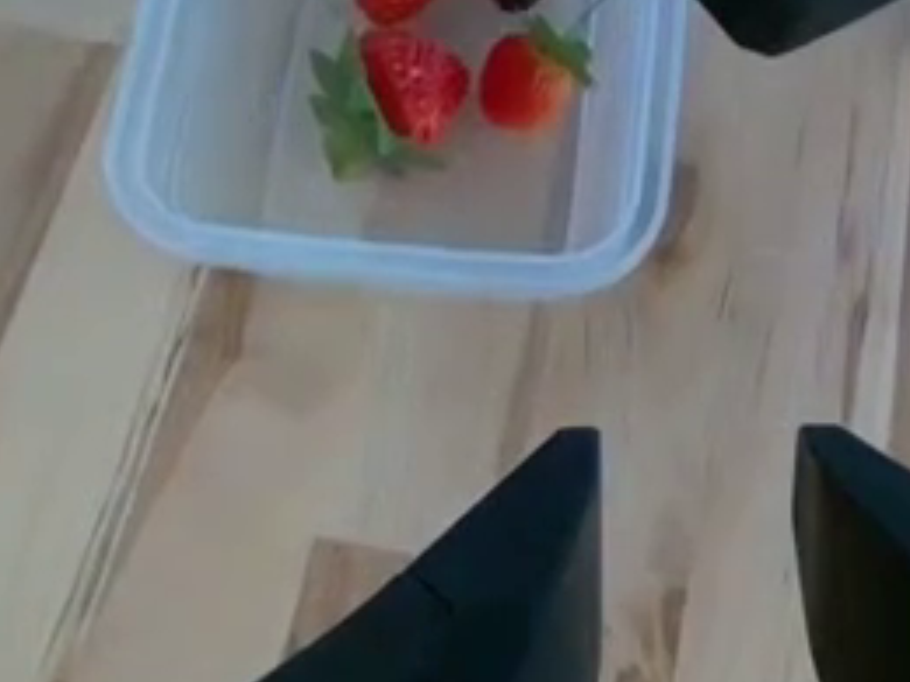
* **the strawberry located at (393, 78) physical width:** 4.2 cm
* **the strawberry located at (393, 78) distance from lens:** 29.2 cm
